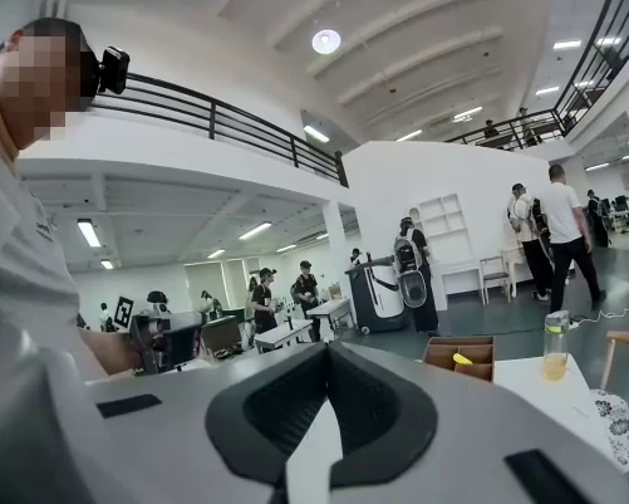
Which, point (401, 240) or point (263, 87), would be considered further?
point (263, 87)

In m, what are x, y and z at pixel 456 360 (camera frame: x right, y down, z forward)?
(0.350, 0.275, 0.364)

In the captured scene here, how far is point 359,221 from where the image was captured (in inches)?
156.69

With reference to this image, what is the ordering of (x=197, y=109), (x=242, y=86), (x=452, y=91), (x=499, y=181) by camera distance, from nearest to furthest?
(x=197, y=109), (x=499, y=181), (x=242, y=86), (x=452, y=91)

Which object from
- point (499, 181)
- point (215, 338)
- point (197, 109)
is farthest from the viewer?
point (215, 338)

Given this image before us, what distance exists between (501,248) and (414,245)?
184.9cm

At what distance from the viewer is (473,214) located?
251.5 cm

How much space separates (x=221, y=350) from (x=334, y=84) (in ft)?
24.088

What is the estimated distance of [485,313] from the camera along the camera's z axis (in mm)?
1917

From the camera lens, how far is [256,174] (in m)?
2.264

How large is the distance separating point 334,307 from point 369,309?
59.0 centimetres

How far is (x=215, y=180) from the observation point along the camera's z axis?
198.6 cm

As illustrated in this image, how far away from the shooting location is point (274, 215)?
409.9 centimetres

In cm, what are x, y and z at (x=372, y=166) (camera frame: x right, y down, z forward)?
(118.5, -178.7, 362.5)

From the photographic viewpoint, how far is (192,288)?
19.070 feet

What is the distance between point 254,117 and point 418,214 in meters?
3.208

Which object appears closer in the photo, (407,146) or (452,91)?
(407,146)

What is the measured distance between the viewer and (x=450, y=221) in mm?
2764

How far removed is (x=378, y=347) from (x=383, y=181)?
3001 mm

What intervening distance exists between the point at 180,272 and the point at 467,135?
364.35 inches

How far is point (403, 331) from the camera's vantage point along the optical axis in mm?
2331

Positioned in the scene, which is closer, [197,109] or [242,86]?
[197,109]

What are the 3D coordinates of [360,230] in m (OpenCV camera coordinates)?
(0.997, -0.460, 3.974)
